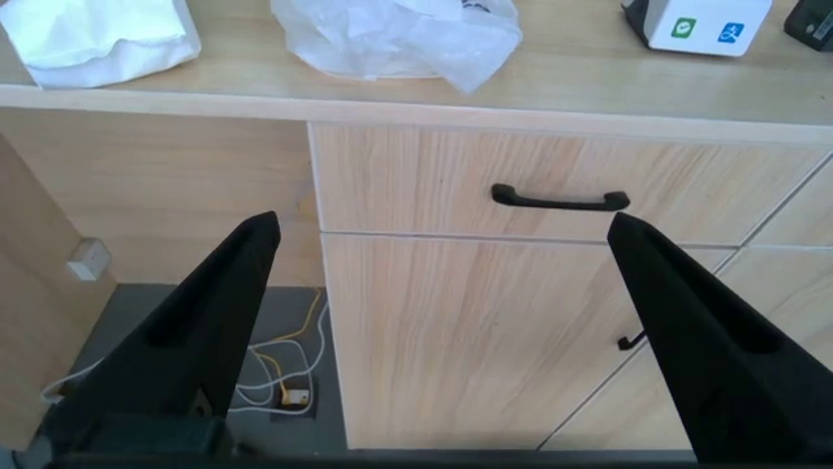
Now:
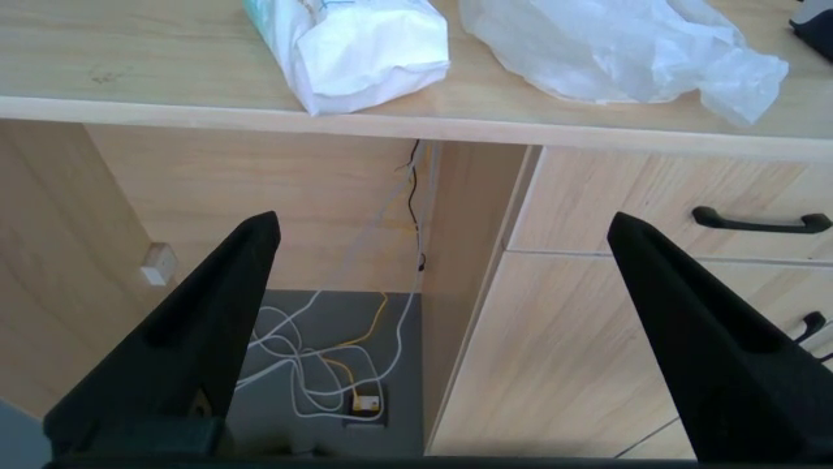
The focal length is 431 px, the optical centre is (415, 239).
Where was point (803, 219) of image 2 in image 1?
[605, 196]
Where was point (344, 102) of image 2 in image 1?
[73, 75]
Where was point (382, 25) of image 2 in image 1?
out of view
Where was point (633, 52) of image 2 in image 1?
[340, 21]
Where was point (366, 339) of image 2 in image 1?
[301, 333]
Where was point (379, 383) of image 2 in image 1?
[310, 377]
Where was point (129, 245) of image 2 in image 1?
[50, 239]
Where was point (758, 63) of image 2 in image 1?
[475, 32]
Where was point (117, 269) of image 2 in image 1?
[35, 262]
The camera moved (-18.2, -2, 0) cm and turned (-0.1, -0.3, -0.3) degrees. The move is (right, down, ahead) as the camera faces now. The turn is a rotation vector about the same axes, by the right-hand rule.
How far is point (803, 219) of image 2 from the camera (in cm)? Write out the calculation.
Match in image 1: (605, 196)
Lens distortion: small
Without the rotation = (605, 196) rotated by (0.1, 0.3, 0.3) degrees = (608, 196)
Shift in x = 608 - 803 = -195 px
Pixels from centre = 608 - 415 = 193 px
Depth = (focal length × move right - pixels from centre × move ahead) / shift = (431 × (-18.2) - 193 × 0) / (-195) = (-7844.2 - 0) / (-195) = -7844.2 / (-195) = 40.2 cm
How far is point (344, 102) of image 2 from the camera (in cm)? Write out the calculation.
Match in image 1: (73, 75)
Lens distortion: small
Without the rotation = (73, 75) rotated by (0.1, 0.3, 0.3) degrees = (77, 73)
Shift in x = 77 - 344 = -267 px
Pixels from centre = 77 - 415 = -338 px
Depth = (focal length × move right - pixels from centre × move ahead) / shift = (431 × (-18.2) - (-338) × 0) / (-267) = (-7844.2 - 0) / (-267) = -7844.2 / (-267) = 29.4 cm
